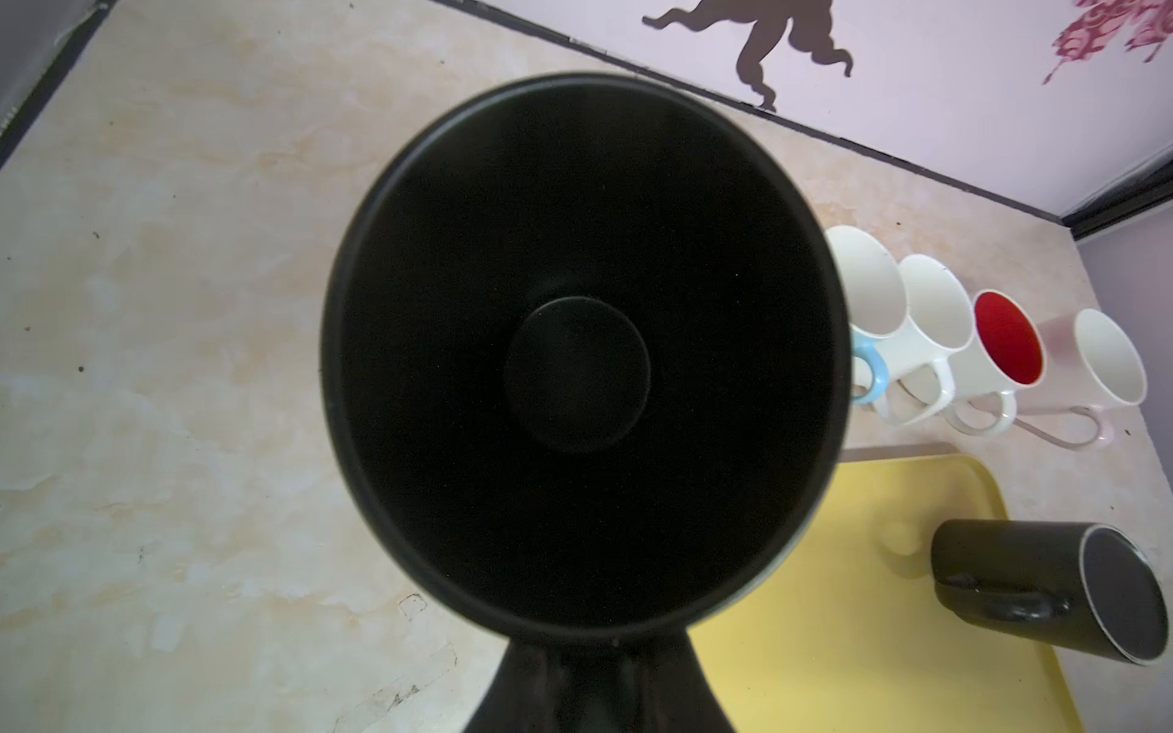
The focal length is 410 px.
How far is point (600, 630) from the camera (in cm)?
6.0
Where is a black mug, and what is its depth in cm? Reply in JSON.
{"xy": [1060, 584], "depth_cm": 26.8}
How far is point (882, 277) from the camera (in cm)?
30.8
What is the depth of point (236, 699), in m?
0.210
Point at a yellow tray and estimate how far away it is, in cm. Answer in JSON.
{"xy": [840, 650], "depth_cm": 30.6}
